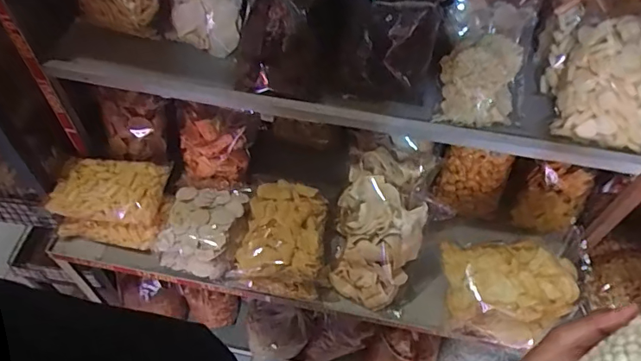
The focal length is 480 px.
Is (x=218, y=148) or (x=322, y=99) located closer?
(x=322, y=99)

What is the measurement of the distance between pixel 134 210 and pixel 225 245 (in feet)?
0.648

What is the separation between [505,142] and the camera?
2.681 ft

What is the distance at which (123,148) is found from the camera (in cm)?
102.2

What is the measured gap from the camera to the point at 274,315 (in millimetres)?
1157

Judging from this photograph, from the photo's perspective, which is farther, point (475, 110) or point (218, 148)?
point (218, 148)

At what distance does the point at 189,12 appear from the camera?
0.857 metres

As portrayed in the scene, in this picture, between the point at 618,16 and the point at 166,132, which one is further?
the point at 166,132

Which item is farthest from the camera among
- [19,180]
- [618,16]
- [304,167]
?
[304,167]

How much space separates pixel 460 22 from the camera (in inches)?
33.92

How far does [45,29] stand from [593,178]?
110.6 centimetres

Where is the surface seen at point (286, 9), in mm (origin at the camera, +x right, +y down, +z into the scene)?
(-53, -267, 754)

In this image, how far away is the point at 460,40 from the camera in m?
0.857

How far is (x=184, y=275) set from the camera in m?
0.982

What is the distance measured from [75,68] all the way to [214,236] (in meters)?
0.395

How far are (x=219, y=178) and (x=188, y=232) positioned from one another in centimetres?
14.3

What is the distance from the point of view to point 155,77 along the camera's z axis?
0.848m

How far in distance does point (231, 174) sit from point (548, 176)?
2.127 ft

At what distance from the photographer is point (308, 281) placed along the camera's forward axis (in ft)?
3.056

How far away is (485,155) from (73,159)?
2.792 feet

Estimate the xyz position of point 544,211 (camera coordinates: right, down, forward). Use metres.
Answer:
(0.471, 0.064, 1.016)

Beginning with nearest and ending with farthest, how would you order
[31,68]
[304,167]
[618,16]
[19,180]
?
[618,16] → [31,68] → [19,180] → [304,167]

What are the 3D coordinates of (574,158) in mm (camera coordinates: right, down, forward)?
(425, -37, 811)
